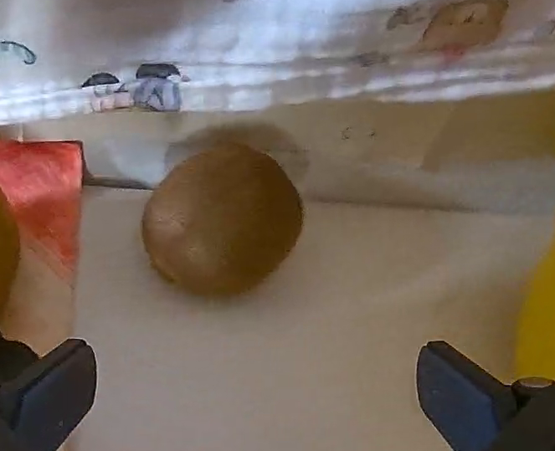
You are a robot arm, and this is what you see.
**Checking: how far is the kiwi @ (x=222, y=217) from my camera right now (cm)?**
Looks like 22.8 cm.

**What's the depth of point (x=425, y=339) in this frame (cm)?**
About 25.6 cm.

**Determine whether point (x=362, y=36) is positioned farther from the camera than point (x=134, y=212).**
Nope.

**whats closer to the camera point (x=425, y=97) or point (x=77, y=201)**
Point (x=425, y=97) is nearer.

